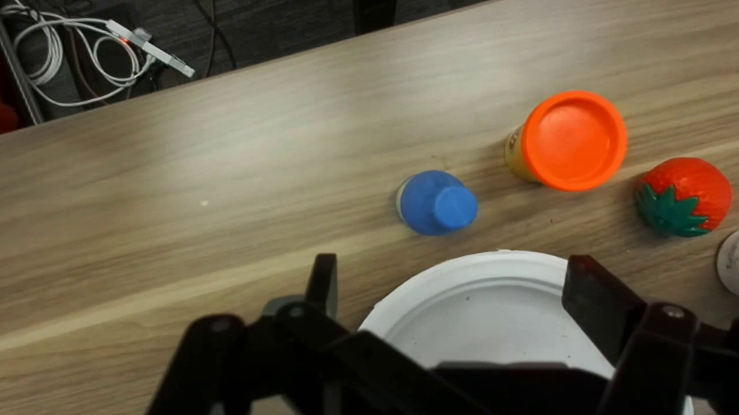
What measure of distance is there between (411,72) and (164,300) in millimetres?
211

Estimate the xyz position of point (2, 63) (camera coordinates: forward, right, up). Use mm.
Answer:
(1203, -1024, 402)

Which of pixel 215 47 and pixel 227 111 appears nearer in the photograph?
pixel 227 111

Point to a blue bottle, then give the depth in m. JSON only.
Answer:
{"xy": [434, 203], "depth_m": 0.161}

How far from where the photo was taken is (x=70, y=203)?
0.879 ft

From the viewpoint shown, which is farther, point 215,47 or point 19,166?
point 215,47

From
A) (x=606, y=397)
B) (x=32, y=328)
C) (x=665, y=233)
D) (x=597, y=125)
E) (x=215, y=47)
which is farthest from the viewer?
(x=215, y=47)

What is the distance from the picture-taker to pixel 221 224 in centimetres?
26.9

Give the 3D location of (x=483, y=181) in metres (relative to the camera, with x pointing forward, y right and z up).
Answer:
(0.269, 0.072, 0.016)

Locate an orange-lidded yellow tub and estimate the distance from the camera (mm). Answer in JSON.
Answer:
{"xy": [574, 141], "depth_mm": 216}

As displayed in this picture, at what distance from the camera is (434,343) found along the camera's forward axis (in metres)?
0.27

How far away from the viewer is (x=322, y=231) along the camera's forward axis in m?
0.27

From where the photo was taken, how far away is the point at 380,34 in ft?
0.87

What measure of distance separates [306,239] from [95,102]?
1.35 metres

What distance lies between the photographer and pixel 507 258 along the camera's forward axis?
0.817 feet

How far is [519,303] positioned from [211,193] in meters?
0.20

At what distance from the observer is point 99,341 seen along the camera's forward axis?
0.887ft

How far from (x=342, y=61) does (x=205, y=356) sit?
8.36 inches

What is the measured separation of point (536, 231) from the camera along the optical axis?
0.27m
